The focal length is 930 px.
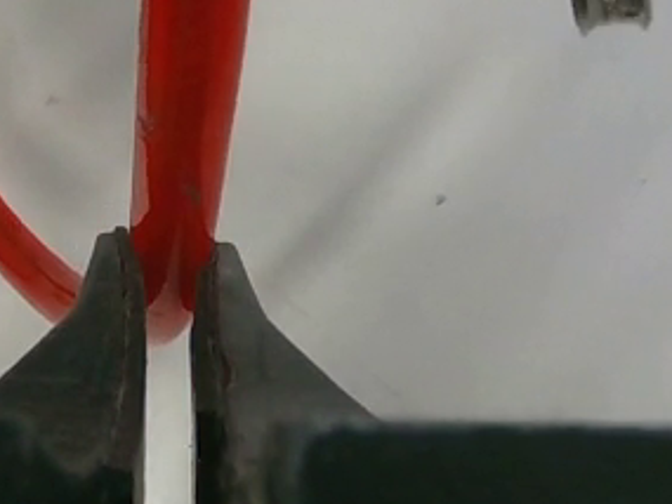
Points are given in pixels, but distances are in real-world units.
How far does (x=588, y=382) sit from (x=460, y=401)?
1.43 inches

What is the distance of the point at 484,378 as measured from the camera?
0.278 m

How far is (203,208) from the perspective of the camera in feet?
0.427

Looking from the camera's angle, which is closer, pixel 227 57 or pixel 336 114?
pixel 227 57

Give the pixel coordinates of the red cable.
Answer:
[192,45]

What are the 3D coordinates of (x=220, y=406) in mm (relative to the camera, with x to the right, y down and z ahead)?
(-11, 14, 84)

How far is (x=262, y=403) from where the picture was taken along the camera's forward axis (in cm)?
8.4

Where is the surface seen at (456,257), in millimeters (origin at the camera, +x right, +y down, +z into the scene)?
(35, 1, 287)

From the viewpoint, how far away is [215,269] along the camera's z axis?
127 millimetres

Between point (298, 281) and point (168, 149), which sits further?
point (298, 281)

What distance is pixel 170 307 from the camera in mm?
111

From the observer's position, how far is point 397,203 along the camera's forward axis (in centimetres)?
29.1

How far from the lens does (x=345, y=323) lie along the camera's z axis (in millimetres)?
279

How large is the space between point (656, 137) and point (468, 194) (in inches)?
2.46

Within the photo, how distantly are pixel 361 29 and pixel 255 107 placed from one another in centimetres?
4.5

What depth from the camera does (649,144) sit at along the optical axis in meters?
0.303

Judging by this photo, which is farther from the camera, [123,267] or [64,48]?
[64,48]

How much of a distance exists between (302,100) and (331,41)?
2.4 centimetres
